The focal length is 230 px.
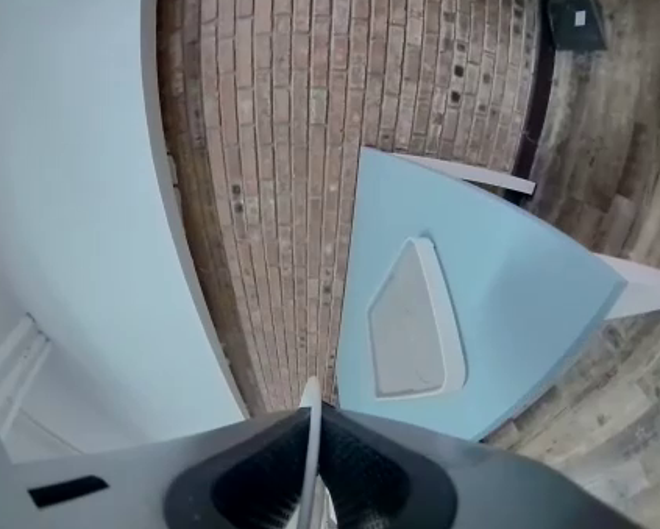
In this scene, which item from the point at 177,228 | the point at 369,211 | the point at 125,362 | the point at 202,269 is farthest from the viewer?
the point at 125,362

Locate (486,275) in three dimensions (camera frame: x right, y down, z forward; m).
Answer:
(0.172, 0.008, 0.237)

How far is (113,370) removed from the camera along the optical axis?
3.804ft

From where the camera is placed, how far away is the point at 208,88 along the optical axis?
2.189 ft

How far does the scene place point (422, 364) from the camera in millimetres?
308

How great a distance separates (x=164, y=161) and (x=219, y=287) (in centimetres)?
61.2

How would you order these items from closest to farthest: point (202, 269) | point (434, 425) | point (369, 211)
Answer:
point (434, 425)
point (369, 211)
point (202, 269)

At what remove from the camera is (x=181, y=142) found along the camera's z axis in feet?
2.44

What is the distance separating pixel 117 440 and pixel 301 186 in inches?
147.85

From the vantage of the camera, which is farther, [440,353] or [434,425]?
[434,425]

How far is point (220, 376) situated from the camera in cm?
123.0

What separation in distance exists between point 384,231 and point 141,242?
34.76 inches

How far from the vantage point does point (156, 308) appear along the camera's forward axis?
0.93 meters

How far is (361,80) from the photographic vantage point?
2.326 feet

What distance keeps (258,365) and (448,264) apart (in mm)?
1433

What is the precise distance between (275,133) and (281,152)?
68 mm

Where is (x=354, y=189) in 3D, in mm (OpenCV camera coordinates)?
(96, -288, 901)

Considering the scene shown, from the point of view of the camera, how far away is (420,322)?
1.069 ft

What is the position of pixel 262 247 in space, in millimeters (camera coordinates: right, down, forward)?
(-286, -77, 992)

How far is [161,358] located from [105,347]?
0.41m

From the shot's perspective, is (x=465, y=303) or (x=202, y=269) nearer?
(x=465, y=303)

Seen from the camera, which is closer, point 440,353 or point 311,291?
point 440,353

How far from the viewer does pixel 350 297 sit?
101.2 cm
